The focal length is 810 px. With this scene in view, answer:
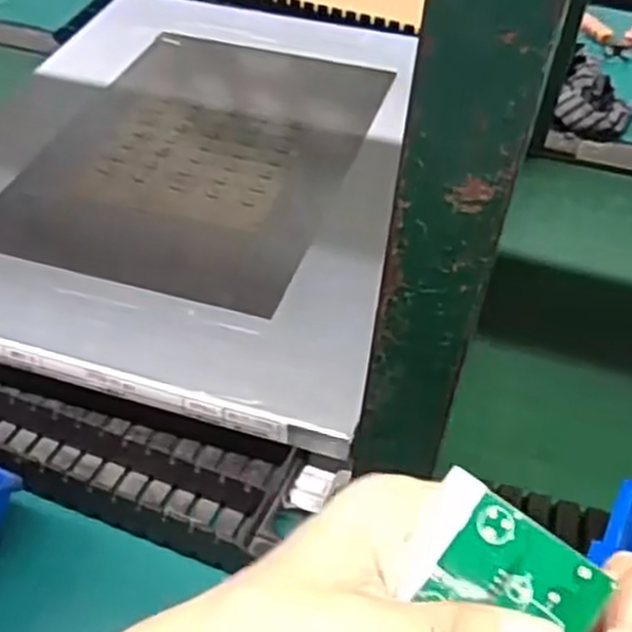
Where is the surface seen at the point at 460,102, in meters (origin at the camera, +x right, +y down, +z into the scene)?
(0.044, -0.066, 0.261)

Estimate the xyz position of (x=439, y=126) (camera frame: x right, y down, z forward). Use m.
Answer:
(0.040, -0.060, 0.270)

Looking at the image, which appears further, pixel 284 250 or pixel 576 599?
pixel 284 250

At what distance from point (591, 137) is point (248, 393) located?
46.7 centimetres

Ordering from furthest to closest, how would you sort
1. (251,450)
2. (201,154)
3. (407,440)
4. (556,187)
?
(556,187) → (201,154) → (251,450) → (407,440)

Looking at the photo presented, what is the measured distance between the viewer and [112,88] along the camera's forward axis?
68.9cm

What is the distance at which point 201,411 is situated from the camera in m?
0.450

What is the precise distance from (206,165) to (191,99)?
0.098 metres

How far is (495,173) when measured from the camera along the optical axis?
0.276m

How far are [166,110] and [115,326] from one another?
0.825 ft

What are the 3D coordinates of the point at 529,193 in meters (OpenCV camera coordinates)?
(0.184, -0.104, 0.719)

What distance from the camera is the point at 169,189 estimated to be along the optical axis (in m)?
0.592

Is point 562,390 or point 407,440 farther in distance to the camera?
point 562,390

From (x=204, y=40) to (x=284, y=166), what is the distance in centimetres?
22.0

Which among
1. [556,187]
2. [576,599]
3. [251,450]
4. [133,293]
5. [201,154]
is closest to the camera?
[576,599]

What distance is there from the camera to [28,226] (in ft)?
1.832

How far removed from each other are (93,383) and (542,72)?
30.4 centimetres

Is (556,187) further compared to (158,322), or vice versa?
(556,187)

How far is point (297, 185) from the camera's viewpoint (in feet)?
1.945

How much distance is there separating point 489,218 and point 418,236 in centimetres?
2.7

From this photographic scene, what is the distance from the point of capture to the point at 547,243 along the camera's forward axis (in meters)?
0.686

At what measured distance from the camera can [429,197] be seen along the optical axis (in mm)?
289

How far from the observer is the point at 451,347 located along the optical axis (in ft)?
1.083
